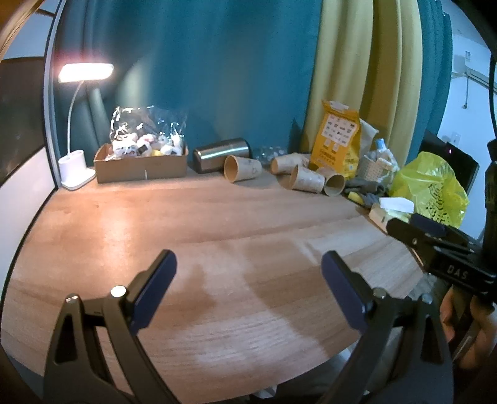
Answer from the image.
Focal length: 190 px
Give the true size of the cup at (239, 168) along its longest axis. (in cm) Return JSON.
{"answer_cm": 10.1}
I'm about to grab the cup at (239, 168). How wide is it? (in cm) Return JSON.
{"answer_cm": 5.9}
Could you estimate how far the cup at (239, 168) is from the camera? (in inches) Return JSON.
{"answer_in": 18.2}
